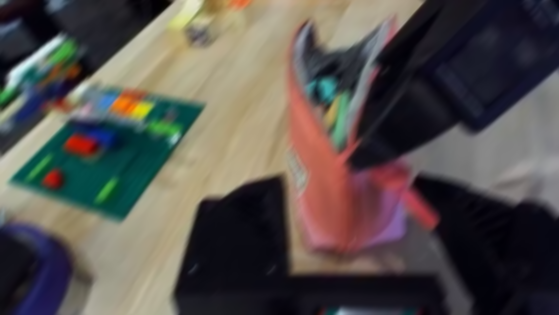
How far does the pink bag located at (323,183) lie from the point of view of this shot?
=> It's about 21.3 cm away.
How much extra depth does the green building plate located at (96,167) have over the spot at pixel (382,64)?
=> Around 14.9 cm deeper.
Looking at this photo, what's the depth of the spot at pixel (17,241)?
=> 20.4 cm or so.
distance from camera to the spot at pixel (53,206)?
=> About 32.2 cm.
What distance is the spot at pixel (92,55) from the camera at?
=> That's 213.9 cm.
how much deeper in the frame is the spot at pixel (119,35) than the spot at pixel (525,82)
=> Just about 215.7 cm.
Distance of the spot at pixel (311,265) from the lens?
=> It's about 25.2 cm away.
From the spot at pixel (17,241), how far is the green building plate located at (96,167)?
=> Around 14.9 cm.
